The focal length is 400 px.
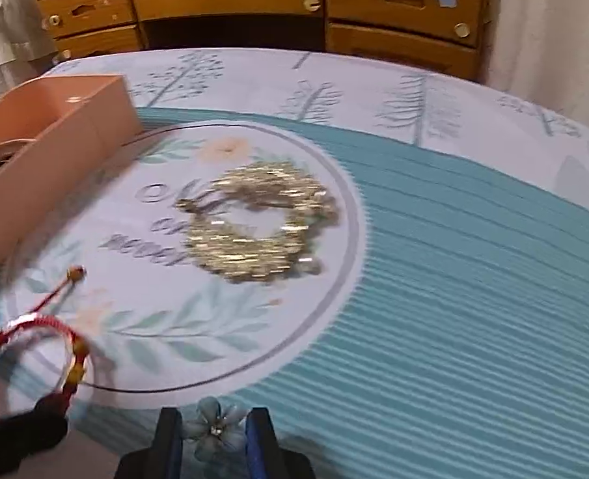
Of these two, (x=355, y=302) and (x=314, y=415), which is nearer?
(x=314, y=415)

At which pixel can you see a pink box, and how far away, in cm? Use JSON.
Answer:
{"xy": [56, 141], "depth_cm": 20.8}

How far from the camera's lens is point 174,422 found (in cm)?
9.7

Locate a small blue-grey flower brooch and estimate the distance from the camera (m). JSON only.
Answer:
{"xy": [215, 427], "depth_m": 0.119}

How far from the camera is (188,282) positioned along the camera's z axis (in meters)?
0.18

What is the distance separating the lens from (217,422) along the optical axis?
120 millimetres

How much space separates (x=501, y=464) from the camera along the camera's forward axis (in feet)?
0.39

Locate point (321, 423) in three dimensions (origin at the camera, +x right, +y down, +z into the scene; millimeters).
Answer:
(11, 65, 133)

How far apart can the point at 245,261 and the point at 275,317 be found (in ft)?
0.10

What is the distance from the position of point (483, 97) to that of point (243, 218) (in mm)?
253

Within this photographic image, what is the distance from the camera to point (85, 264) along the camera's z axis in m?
0.19

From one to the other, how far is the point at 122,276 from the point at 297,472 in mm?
136

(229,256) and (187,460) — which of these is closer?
(187,460)

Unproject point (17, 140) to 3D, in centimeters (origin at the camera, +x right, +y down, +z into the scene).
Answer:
(-19.8, -8.4, 23.9)

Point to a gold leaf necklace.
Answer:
[261, 239]

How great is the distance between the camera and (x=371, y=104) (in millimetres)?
288

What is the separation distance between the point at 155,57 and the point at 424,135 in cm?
29.5

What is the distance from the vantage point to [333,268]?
0.18 meters

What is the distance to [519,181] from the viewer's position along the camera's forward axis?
0.23 m

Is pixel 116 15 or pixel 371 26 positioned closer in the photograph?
pixel 371 26
